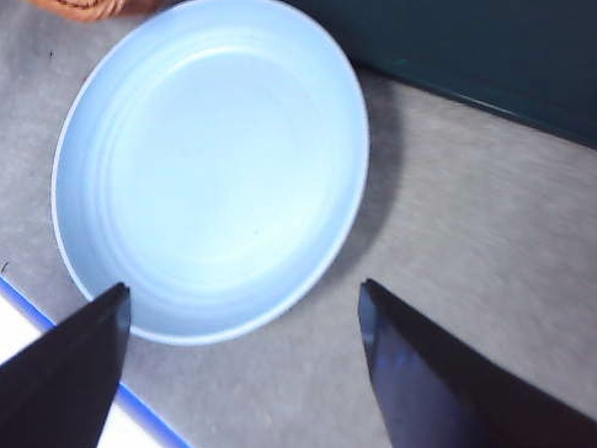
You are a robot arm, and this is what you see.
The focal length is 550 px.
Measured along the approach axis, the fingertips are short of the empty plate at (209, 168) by 19.9 cm.
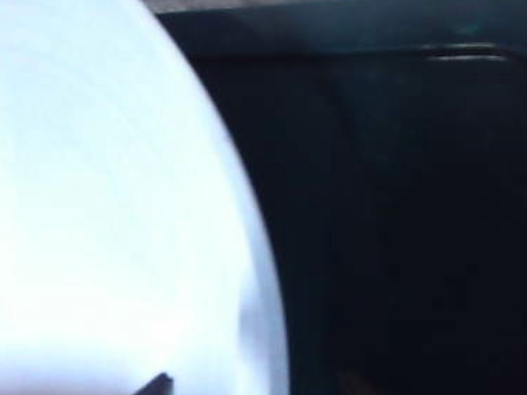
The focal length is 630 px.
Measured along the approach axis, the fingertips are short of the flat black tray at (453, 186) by 1.0 cm.
